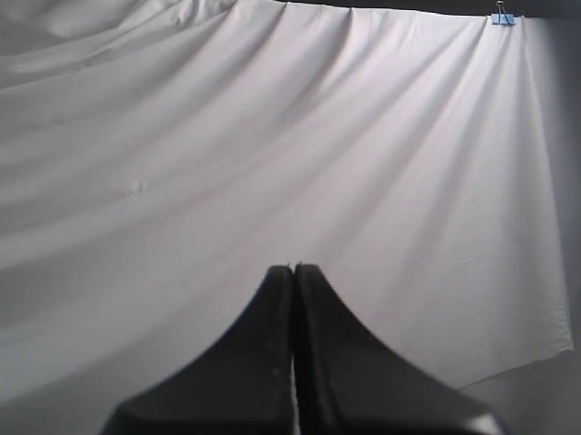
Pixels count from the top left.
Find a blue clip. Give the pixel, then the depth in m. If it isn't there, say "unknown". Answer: [502, 18], 1.06 m
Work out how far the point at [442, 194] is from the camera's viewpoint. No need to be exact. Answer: 0.98 m
